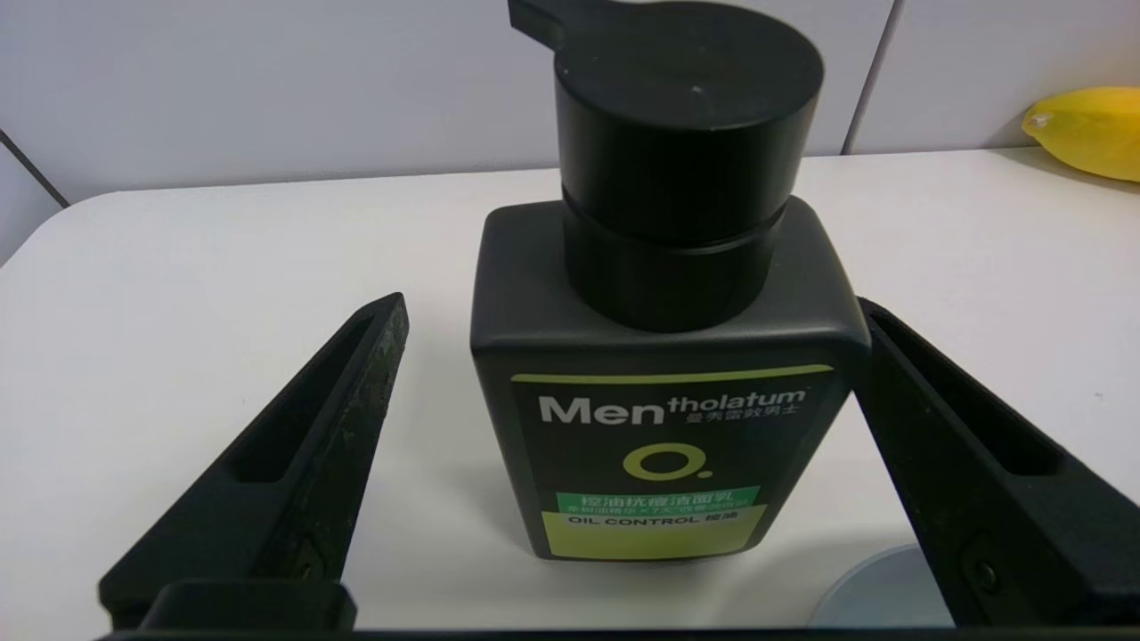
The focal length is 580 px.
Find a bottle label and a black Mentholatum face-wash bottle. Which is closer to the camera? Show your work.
Bottle label: pixel (663, 448), depth ≈ 10.5 cm
Black Mentholatum face-wash bottle: pixel (671, 341), depth ≈ 8.5 cm
Compare the depths: 8.5 < 10.5
Closer: black Mentholatum face-wash bottle
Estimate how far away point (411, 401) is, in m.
0.201
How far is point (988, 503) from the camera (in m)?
0.075
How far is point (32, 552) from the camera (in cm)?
17.3
